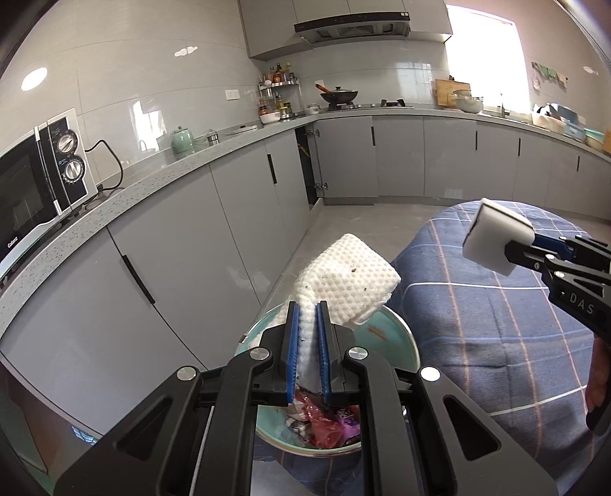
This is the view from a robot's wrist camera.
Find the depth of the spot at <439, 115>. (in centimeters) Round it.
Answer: 128 cm
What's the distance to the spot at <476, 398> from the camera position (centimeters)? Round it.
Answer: 14 cm
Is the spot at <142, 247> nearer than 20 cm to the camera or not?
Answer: no
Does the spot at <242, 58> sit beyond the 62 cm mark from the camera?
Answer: yes
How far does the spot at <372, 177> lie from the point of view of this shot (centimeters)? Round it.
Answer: 174 cm
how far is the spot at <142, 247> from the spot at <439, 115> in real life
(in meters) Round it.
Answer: 1.84 m
